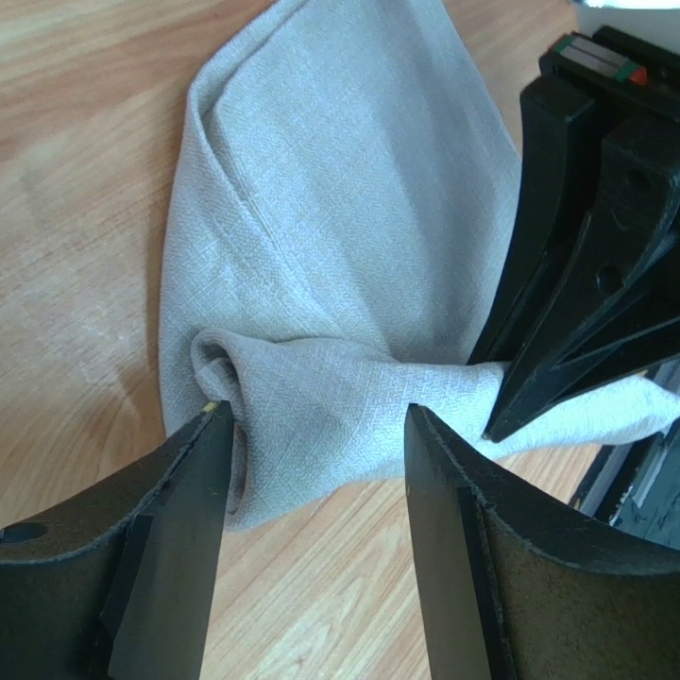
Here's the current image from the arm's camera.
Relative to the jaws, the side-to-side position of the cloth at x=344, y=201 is 8 millimeters right.
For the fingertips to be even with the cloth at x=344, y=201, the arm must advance 99 millimeters.
